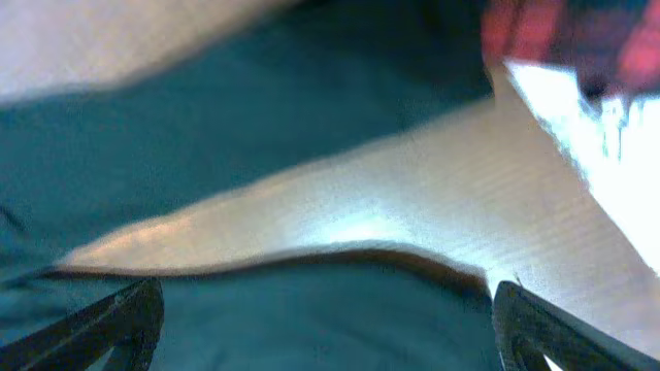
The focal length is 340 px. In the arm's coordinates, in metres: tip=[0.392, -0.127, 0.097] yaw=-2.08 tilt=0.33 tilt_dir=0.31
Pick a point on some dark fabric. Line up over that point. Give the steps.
Dark fabric: at (594, 35)
Spot straight below the gripper: (371, 208)
Gap right in the image ≈ 0.080 m
Gap up in the image ≈ 0.082 m
Image right, in the arm's axes = (cos(yaw), sin(yaw)) = (cos(-2.08), sin(-2.08)) = (-0.487, -0.873)
Image up, in the arm's axes = (-sin(yaw), cos(yaw)) = (0.873, -0.487)
Move = gap right × image right + gap up × image up = 0.080 × (-0.487, -0.873) + 0.082 × (0.873, -0.487) = (0.033, -0.110) m
Goal = tip + move = (0.392, -0.127) + (0.033, -0.110) = (0.425, -0.237) m
Length of the move = √(0.033² + (-0.110)²) = 0.115 m
Lined up before the move (within 0.02 m)? 0.115 ≥ 0.02, so no
